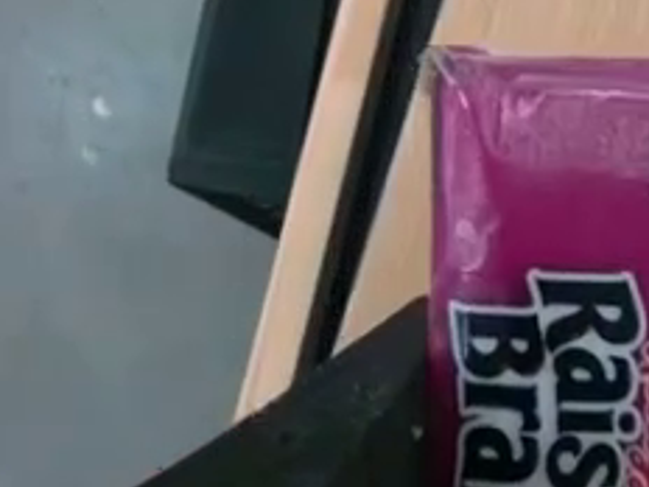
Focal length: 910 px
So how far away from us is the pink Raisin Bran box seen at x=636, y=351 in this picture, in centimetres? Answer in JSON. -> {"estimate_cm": 8.0}
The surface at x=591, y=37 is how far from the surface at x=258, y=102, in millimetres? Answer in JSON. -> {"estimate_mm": 623}
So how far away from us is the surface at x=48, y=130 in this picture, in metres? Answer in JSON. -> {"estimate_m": 1.332}
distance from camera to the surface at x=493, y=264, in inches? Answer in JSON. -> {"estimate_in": 3.3}
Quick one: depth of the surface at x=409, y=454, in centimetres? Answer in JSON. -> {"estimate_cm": 8.4}
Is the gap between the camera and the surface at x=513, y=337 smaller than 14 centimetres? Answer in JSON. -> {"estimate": true}
